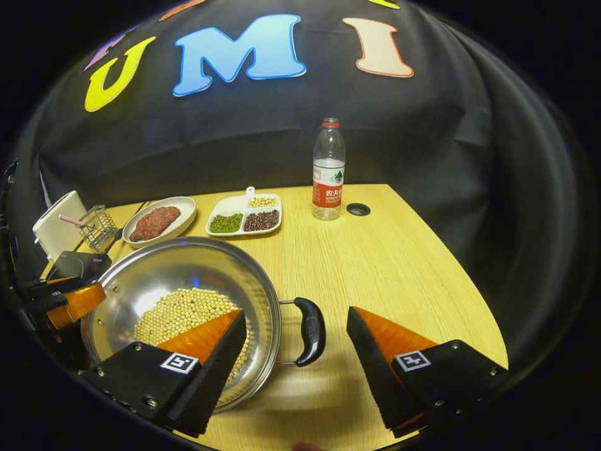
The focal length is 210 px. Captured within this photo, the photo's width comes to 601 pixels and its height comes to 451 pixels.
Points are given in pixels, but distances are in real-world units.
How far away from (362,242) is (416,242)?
10.7 centimetres

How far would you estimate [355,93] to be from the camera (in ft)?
1.249

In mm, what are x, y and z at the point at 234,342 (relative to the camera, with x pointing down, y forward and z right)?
(86, 105, -42)

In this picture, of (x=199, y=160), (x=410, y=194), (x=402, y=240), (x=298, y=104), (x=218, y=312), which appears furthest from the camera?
(x=410, y=194)

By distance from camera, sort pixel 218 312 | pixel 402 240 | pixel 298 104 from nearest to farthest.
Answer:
pixel 218 312, pixel 402 240, pixel 298 104

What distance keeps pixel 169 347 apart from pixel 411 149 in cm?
63.5

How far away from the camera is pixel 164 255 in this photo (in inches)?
9.84

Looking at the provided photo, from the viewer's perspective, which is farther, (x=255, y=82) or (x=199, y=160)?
(x=199, y=160)

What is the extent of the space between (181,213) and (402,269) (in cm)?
50.7

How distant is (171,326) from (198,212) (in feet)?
1.109

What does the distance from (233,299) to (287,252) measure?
131 mm

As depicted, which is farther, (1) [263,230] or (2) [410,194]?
(2) [410,194]

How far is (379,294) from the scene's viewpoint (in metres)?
0.247

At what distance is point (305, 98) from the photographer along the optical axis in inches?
15.42

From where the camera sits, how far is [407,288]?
0.816 ft

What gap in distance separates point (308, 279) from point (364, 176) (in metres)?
0.387

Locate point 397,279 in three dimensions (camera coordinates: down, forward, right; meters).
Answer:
(0.089, 0.266, 0.145)

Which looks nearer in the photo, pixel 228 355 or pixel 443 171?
pixel 228 355

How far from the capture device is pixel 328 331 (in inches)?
8.12

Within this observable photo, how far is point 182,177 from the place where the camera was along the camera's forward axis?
496 millimetres

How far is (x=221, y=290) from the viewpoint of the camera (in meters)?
0.240

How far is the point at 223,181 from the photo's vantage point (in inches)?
20.46

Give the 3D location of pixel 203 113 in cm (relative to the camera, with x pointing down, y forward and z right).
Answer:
(-32.3, 39.1, -23.9)
